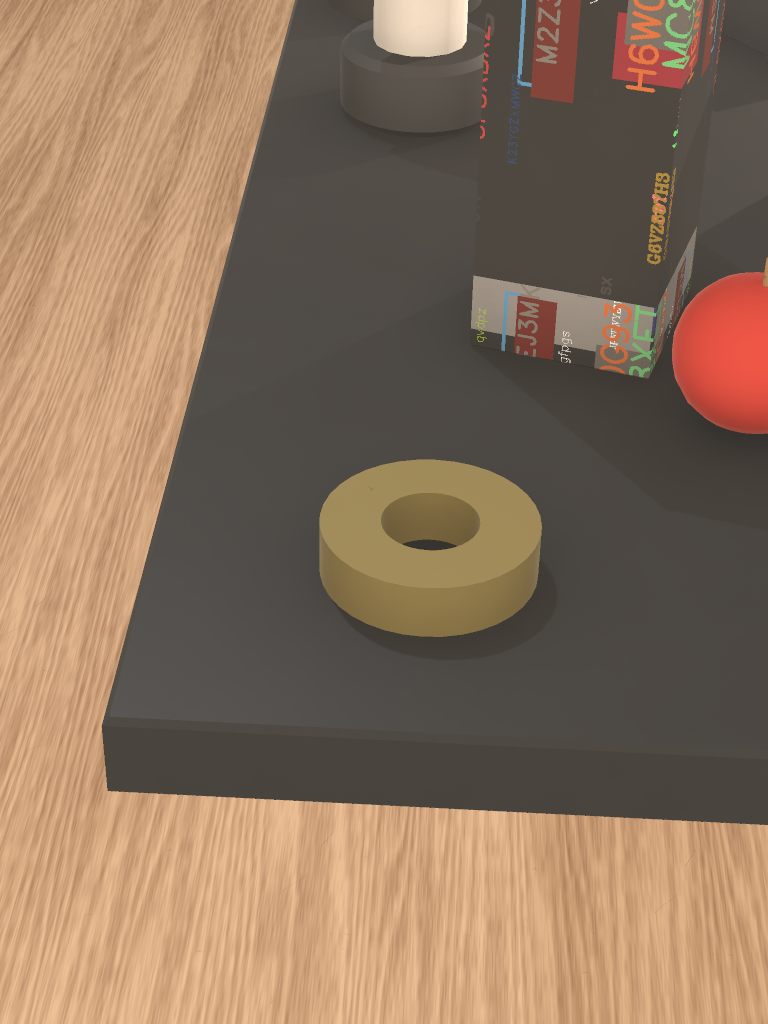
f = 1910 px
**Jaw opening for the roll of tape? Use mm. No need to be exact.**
69 mm

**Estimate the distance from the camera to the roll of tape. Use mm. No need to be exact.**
587 mm

